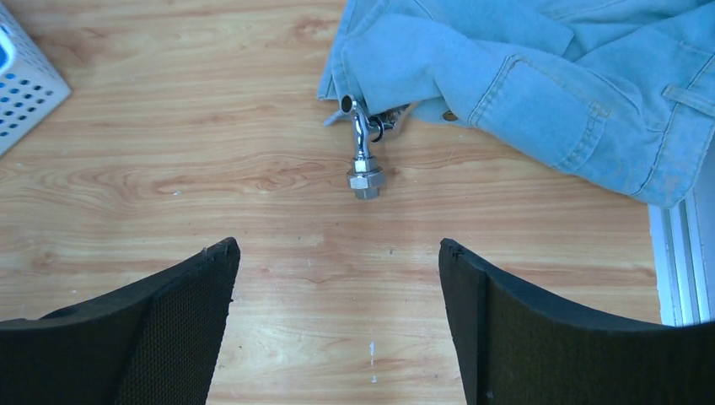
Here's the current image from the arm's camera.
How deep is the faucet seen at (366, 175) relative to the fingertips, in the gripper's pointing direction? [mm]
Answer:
178 mm
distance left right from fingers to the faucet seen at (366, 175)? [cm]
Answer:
right by 1.8 cm
